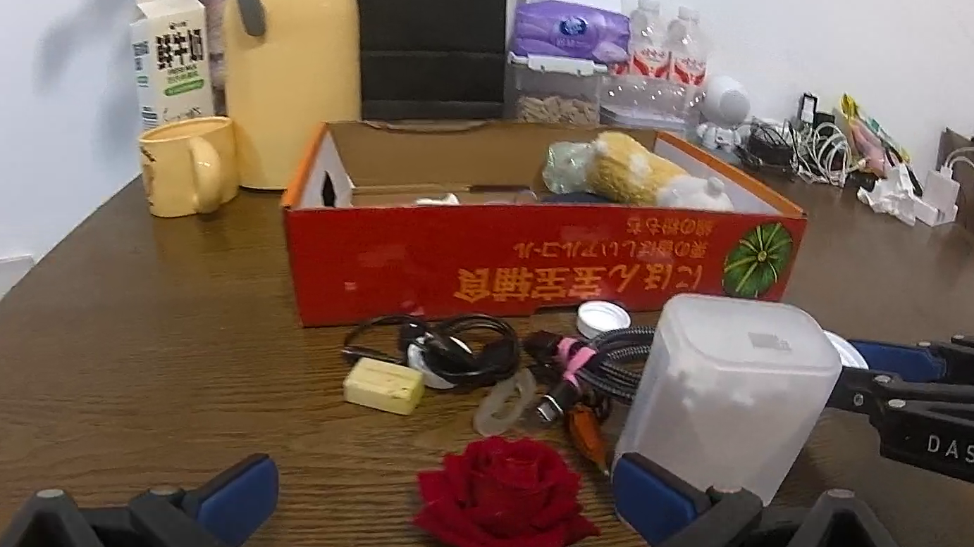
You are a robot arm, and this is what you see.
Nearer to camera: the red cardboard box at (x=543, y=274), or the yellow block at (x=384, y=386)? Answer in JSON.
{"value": "yellow block"}
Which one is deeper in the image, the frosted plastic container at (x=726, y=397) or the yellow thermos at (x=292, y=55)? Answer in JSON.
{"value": "yellow thermos"}
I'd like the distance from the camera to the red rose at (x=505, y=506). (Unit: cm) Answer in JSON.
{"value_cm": 15}
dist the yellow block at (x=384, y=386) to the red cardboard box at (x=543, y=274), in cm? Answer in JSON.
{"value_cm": 11}
